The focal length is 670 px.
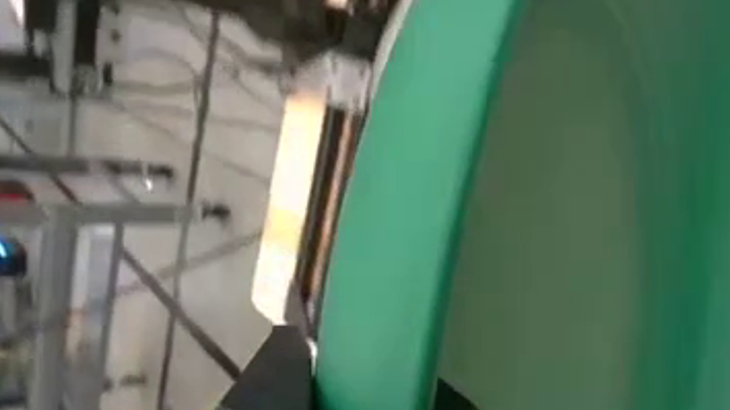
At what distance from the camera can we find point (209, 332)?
2.755 metres

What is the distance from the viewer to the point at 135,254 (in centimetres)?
337.0

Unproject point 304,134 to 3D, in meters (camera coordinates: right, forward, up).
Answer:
(-0.084, 0.891, 0.092)

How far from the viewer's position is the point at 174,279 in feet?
9.937

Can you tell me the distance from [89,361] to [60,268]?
56.2cm

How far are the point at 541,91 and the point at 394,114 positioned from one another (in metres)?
0.067

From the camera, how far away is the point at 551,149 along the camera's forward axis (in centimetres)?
15.1

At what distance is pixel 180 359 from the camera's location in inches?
116.39

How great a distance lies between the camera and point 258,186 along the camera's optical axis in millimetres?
2479

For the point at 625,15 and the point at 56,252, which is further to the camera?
the point at 56,252

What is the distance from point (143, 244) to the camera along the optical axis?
129.96 inches

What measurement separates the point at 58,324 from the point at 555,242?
2360 mm

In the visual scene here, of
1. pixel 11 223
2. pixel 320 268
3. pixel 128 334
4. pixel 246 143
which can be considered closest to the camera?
pixel 320 268

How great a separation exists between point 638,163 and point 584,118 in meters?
0.036

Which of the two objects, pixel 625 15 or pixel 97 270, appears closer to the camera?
pixel 625 15

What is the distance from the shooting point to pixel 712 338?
218 mm

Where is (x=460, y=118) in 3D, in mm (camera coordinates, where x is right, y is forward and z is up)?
(10, 77, 10)

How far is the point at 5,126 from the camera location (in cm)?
369.7

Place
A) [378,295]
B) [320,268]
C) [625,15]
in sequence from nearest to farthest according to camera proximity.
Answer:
1. [378,295]
2. [625,15]
3. [320,268]

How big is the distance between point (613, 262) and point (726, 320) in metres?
0.061

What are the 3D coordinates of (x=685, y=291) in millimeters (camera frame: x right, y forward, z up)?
(96, 215, -27)

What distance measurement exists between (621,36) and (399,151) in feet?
0.347
